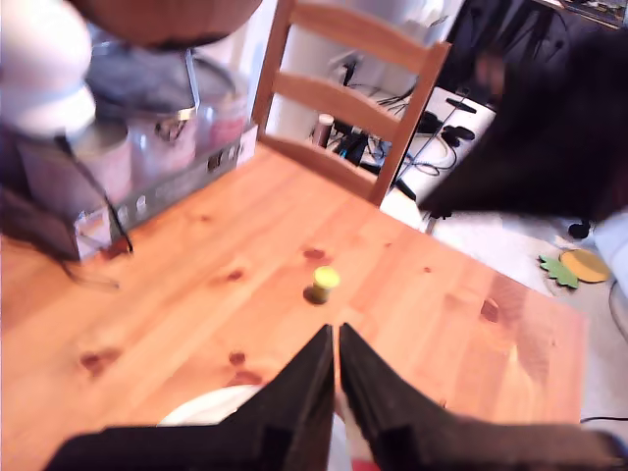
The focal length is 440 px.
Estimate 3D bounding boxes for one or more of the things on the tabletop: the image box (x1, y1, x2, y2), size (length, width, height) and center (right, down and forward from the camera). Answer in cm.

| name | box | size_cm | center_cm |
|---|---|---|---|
| small yellow cylinder | [310, 266, 340, 303] | [2.8, 2.7, 3.4] | [1.1, 6.0, 50.8] |

